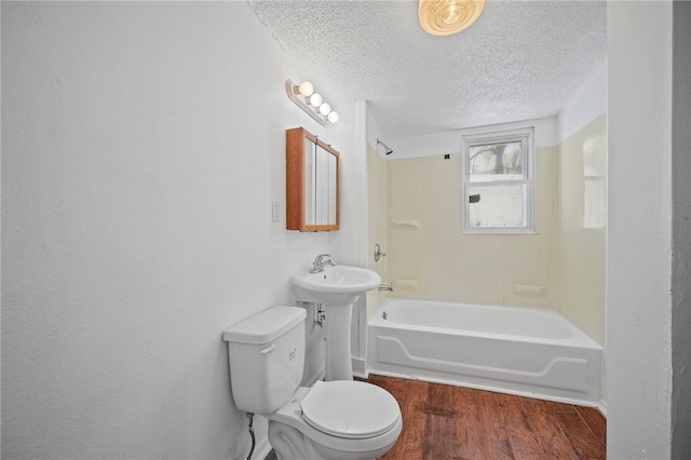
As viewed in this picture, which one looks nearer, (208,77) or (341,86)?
(208,77)

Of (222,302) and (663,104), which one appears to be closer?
(663,104)

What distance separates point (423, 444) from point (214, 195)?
1.66 m

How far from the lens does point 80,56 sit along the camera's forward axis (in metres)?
0.66

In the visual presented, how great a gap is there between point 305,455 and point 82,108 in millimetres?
1409

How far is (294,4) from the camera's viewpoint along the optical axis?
1.24m

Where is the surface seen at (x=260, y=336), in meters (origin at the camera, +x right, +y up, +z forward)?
(-0.33, -0.42, 1.06)

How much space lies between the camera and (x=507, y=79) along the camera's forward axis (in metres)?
1.85

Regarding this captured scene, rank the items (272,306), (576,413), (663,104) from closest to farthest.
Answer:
(663,104) → (272,306) → (576,413)

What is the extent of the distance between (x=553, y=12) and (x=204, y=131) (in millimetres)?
1668

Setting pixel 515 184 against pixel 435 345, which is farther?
pixel 515 184

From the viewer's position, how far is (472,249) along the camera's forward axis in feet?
9.13

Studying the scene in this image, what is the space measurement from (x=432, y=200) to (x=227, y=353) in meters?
2.45

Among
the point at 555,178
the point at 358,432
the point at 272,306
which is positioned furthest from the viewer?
the point at 555,178

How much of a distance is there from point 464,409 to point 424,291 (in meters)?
1.28

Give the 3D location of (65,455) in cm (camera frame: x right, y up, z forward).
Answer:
(-66, -53, 63)

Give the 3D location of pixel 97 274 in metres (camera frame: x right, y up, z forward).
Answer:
(-0.63, -0.11, 0.69)

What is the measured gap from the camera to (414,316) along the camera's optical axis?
2.81m

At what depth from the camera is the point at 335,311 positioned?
5.59 ft

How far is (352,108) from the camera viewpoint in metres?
2.17

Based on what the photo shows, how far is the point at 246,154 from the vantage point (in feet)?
4.07

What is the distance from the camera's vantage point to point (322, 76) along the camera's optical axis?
1837 millimetres

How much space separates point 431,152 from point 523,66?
1.26 m
